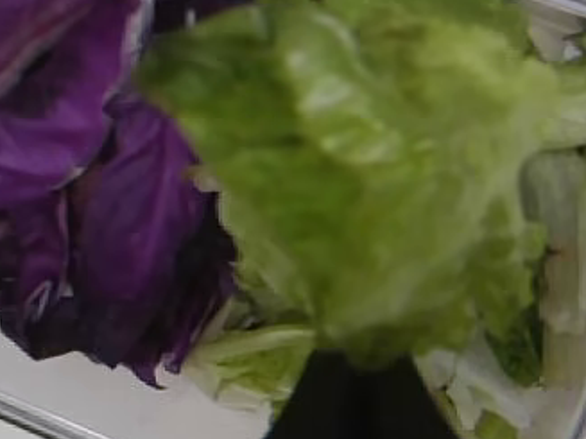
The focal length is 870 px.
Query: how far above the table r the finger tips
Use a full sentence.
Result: To bring its tips level with the table, the hand must descend 11.6 centimetres.
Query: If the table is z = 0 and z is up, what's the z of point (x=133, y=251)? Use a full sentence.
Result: Point (x=133, y=251) is 3.3 centimetres above the table.
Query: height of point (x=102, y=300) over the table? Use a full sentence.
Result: Point (x=102, y=300) is 3.2 centimetres above the table.
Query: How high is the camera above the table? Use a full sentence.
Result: The camera is 22.5 centimetres above the table.
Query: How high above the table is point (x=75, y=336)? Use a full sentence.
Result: Relative to the table, the height of point (x=75, y=336) is 2.9 centimetres.
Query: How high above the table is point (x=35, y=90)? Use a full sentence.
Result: Point (x=35, y=90) is 3.0 centimetres above the table.
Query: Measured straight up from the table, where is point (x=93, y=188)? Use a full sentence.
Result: Measured up from the table, point (x=93, y=188) is at 2.7 centimetres.
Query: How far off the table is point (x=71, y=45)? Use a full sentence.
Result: Point (x=71, y=45) is 3.3 centimetres above the table.
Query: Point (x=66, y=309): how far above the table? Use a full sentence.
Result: Point (x=66, y=309) is 2.8 centimetres above the table.
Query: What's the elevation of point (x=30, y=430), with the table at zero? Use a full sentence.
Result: Point (x=30, y=430) is 0.0 centimetres above the table.
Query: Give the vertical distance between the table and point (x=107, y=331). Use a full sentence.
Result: Point (x=107, y=331) is 3.3 centimetres above the table.
